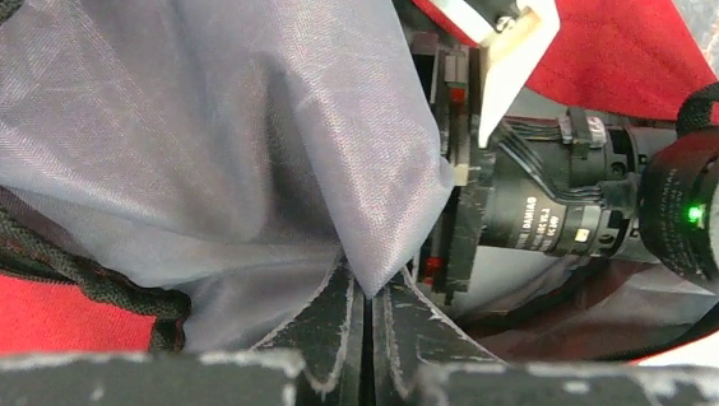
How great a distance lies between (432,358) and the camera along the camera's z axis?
7.6cm

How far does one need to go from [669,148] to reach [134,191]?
0.546 feet

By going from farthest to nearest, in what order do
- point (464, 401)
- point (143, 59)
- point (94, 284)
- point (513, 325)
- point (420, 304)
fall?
point (513, 325) > point (94, 284) > point (143, 59) > point (420, 304) > point (464, 401)

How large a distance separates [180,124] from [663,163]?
0.494ft

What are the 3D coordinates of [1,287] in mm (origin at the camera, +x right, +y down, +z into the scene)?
(-176, 41, 277)

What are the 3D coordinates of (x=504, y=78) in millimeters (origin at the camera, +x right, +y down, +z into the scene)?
(46, -40, 173)

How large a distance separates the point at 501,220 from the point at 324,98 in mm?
115

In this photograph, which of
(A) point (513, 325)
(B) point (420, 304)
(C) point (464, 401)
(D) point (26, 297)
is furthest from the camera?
(A) point (513, 325)

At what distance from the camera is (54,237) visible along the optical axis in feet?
0.547

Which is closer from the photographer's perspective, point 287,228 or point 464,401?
point 464,401

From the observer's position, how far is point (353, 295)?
0.348ft

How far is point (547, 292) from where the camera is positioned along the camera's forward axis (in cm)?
36.6

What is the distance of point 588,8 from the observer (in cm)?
29.9

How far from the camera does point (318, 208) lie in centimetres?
14.3

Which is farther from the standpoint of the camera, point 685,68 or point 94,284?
point 685,68

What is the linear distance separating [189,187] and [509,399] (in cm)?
13.1

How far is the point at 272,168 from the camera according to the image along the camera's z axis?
141 millimetres

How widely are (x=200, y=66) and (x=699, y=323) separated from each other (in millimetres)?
270

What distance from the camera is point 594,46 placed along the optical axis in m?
0.302

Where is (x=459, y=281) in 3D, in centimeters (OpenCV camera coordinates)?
(4.1, 3.2, 22.4)

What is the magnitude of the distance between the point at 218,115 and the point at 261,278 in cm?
4.8

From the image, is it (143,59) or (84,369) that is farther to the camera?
(143,59)

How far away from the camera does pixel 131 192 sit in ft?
0.496
